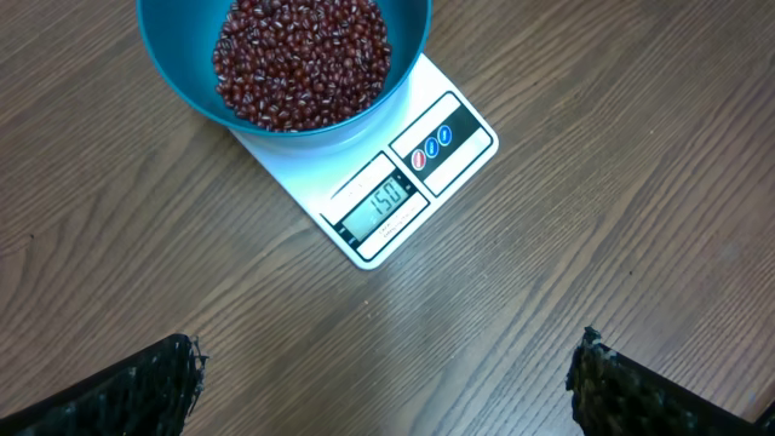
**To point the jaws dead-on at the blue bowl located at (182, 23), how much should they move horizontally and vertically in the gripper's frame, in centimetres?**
Slide 13.1 centimeters to the left and 7.5 centimeters up.

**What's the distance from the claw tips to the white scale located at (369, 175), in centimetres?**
Around 21.4 centimeters, I'd say.

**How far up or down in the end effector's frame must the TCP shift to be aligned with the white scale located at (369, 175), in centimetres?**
The TCP, moving up or down in the tool frame to center on the white scale located at (369, 175), needs to go 2.9 centimeters down.

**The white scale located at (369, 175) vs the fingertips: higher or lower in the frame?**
The white scale located at (369, 175) is higher in the frame.

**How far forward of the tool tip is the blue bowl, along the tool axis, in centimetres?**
Estimated 20.6 centimeters.

